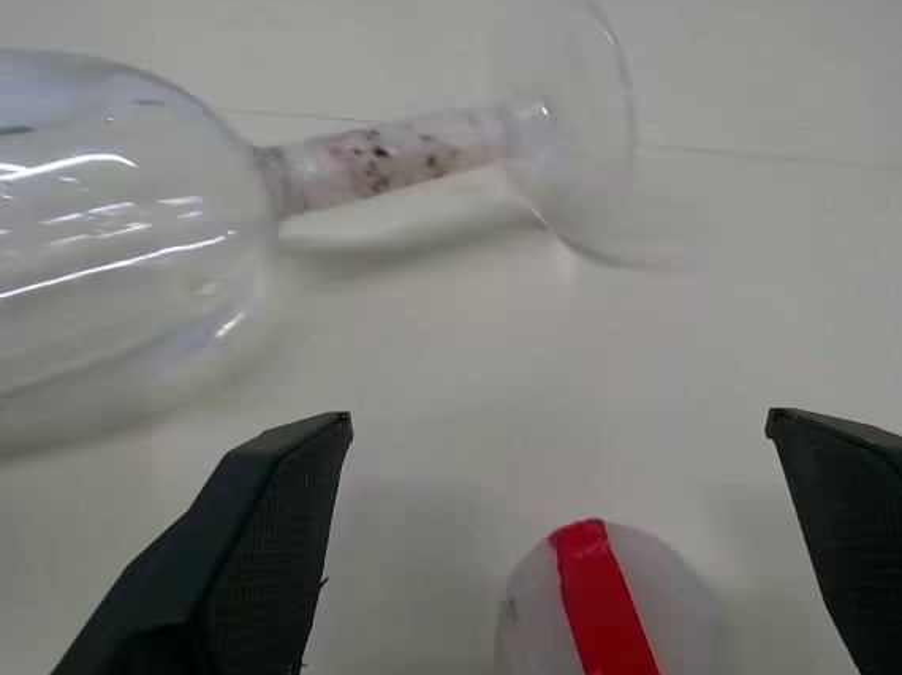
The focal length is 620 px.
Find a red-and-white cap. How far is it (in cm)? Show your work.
Position in the image: (610, 631)
Opposite edges: (497, 636), (717, 636)
Span in the image = 717 − 497 = 220 px
Actual span ≈ 3.5 cm
Depth = focal length × actual span / span in the image = 620 × 3.5 / 220 = 9.9 cm
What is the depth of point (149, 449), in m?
0.137
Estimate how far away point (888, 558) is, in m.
0.073
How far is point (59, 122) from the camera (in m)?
0.115
